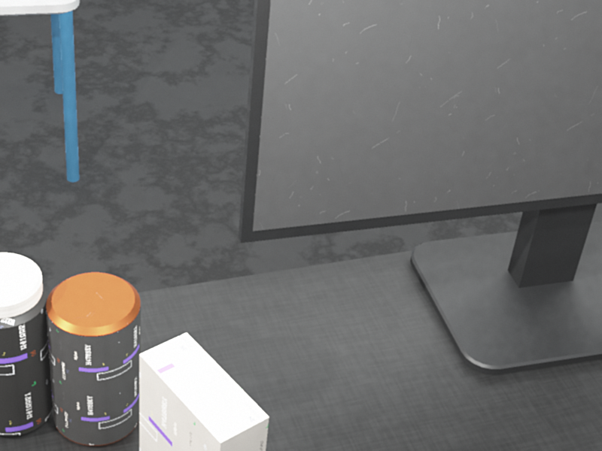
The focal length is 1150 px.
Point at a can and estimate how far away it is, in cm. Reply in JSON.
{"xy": [95, 358], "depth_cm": 80.2}
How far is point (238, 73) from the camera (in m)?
3.061
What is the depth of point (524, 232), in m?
1.013
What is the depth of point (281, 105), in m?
0.827
